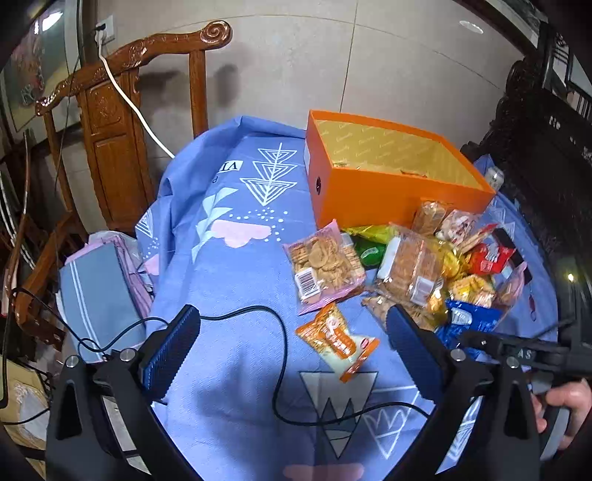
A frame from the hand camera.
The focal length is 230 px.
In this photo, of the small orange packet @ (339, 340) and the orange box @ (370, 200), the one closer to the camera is the small orange packet.
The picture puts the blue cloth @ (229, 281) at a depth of 0.284 metres.
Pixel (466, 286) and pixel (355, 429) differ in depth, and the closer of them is pixel (355, 429).
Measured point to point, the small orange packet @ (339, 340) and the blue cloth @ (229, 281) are 0.153 metres apart.
